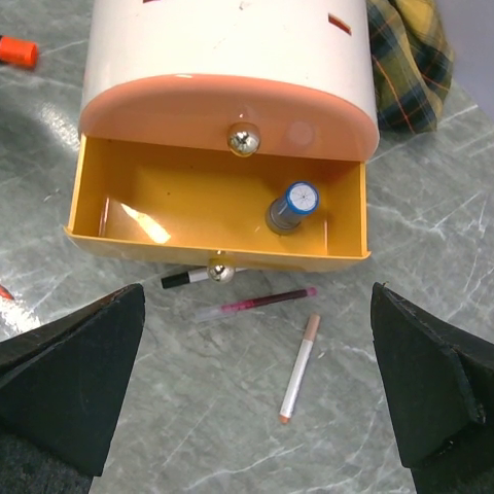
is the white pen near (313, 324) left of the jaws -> no
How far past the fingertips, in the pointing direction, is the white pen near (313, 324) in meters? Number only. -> 0.149
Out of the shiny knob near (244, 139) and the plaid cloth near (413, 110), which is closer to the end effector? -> shiny knob
